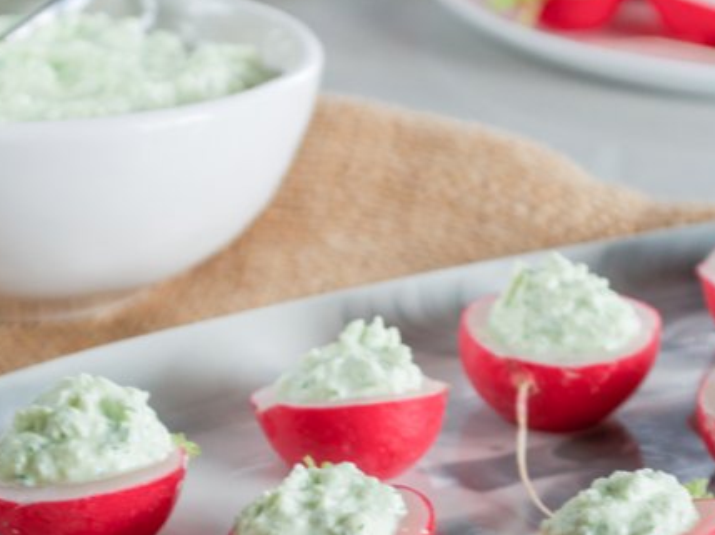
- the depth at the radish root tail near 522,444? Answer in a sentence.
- The radish root tail near 522,444 has a depth from the camera of 0.415 m.
